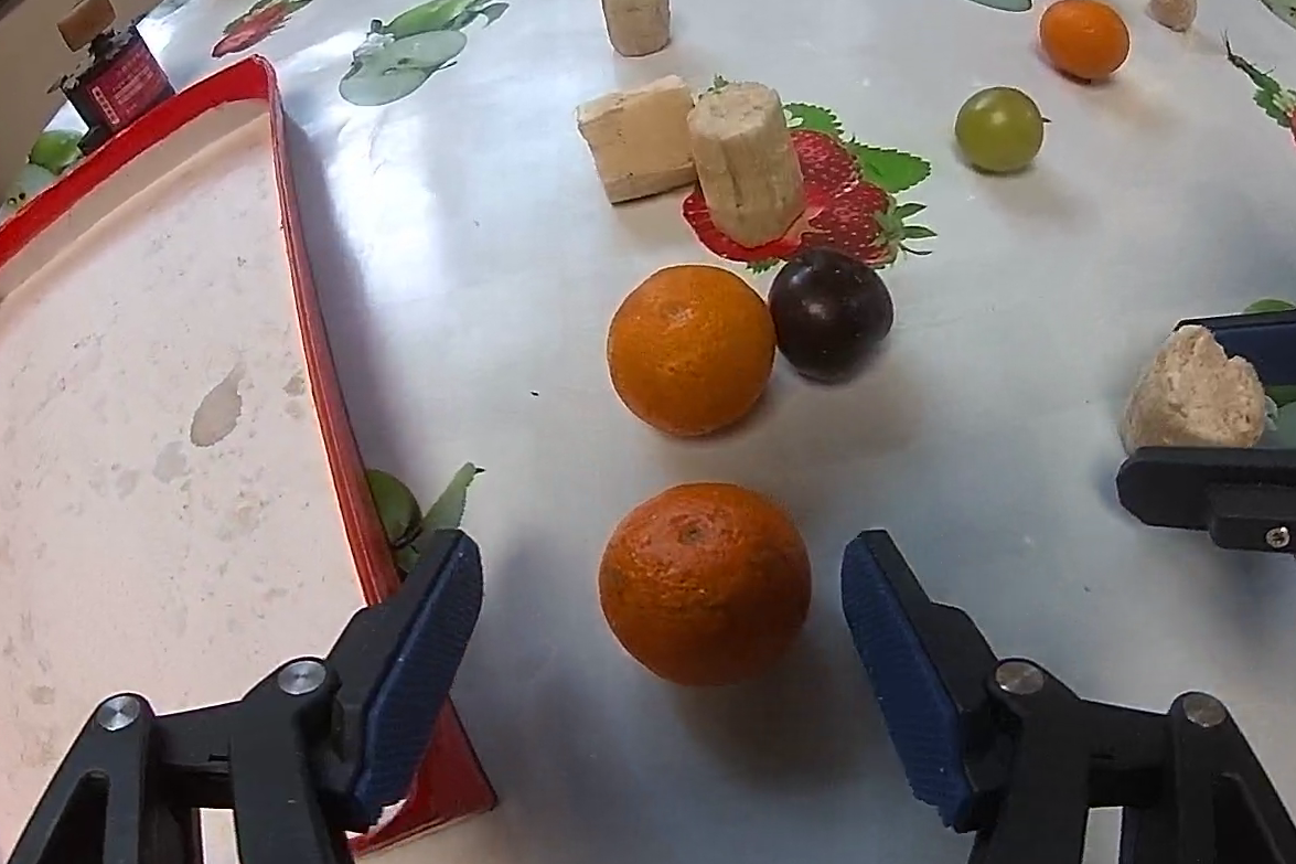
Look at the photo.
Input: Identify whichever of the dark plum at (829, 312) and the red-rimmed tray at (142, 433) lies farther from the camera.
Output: red-rimmed tray
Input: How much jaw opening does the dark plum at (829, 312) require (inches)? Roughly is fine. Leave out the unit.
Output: 1
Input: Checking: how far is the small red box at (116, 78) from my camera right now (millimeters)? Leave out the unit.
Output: 261
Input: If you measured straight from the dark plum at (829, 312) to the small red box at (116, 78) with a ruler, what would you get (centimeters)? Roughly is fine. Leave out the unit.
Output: 39
